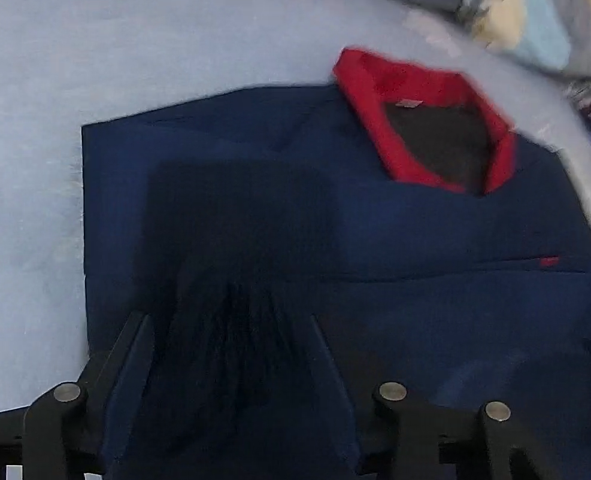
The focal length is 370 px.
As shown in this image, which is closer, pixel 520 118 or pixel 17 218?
pixel 17 218

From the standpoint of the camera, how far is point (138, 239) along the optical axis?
0.143 meters

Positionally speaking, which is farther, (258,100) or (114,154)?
(258,100)

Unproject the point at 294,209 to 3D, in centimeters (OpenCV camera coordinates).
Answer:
(0.0, -1.3, 16.1)

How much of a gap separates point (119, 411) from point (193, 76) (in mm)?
198

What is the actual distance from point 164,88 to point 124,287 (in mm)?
126

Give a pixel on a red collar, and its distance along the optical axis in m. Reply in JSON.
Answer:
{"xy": [426, 99], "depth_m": 0.285}

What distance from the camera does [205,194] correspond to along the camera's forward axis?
0.511 ft

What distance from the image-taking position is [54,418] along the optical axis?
0.190ft

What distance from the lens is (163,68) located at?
0.201 m

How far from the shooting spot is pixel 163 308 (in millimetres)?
136

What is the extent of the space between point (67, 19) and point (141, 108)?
111mm

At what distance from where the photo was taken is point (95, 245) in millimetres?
139

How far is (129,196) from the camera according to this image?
148mm

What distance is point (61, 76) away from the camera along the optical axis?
17.2 centimetres

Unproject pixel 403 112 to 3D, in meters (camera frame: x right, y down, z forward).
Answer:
(0.088, -0.097, 0.268)

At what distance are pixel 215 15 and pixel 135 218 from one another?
7.41 inches

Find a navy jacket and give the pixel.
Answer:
[443,243]

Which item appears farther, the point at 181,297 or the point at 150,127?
the point at 150,127
